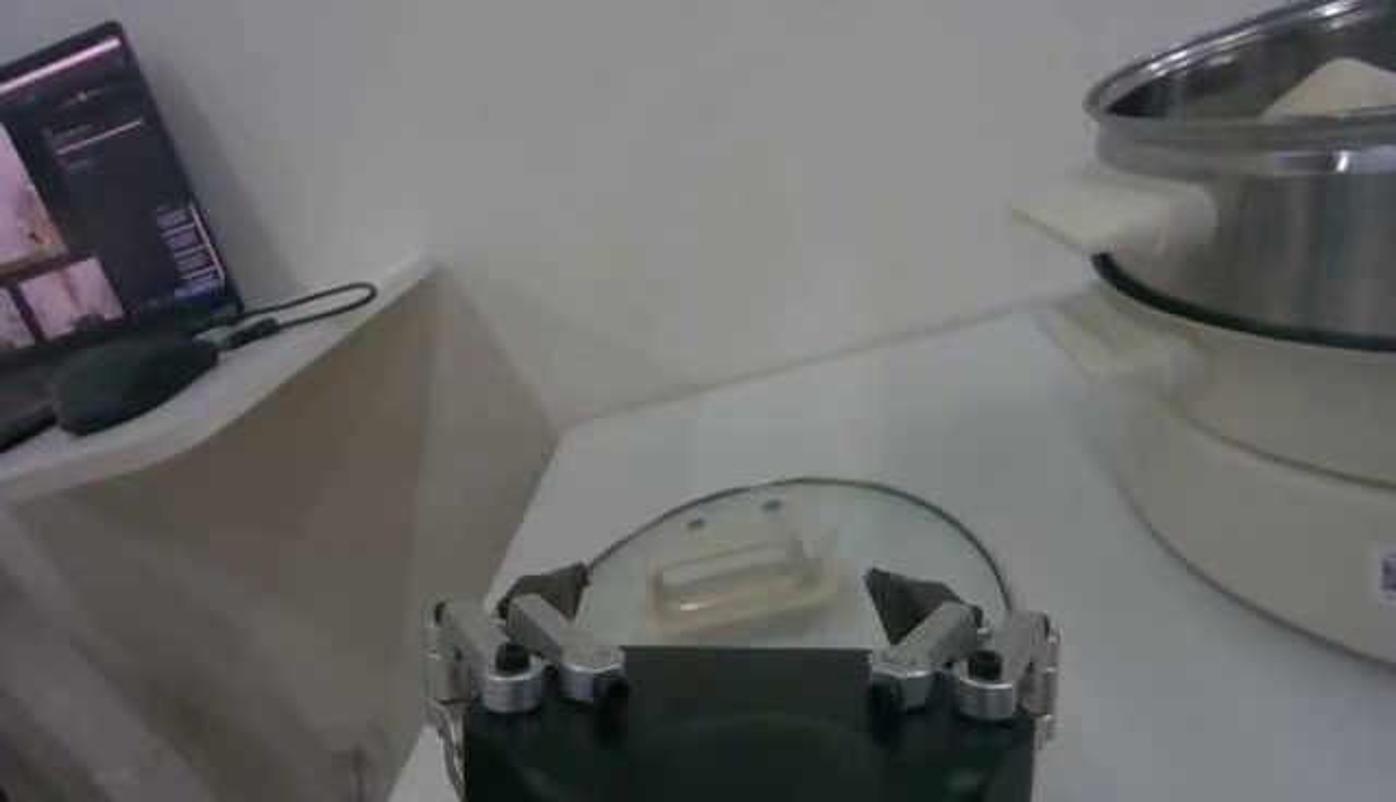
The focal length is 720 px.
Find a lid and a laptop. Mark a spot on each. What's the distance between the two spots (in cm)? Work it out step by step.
Lid: pixel (738, 574), depth ≈ 38.2 cm
Laptop: pixel (114, 271), depth ≈ 66.6 cm
Gap in the image plane ≈ 60.9 cm
Depth gap = 66.6 - 38.2 = 28.4 cm
Total distance = √(gap in the image plane² + depth gap²) = √(60.9² + 28.4²) = 67.2 cm
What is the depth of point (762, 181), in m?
0.61
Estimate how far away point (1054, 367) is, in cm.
54.3
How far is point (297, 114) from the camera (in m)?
0.62
